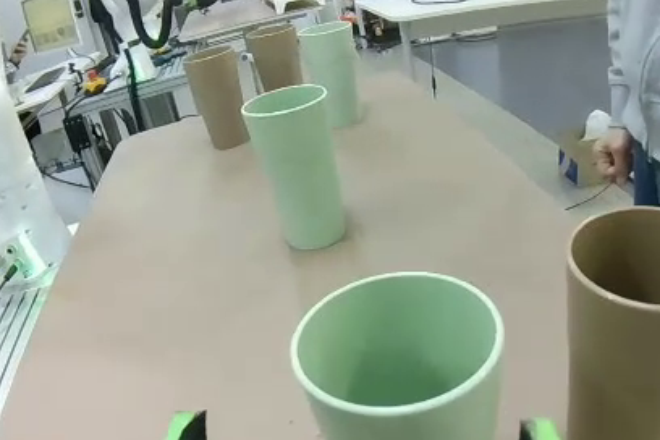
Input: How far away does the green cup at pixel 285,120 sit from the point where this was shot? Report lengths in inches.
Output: Around 21.1 inches.
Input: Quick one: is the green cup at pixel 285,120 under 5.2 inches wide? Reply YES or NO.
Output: YES
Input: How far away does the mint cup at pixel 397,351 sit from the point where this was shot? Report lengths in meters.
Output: Close to 0.287 meters.
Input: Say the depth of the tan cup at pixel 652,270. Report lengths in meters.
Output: Depth: 0.283 meters.
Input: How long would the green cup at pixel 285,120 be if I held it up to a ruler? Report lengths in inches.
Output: close to 6.9 inches
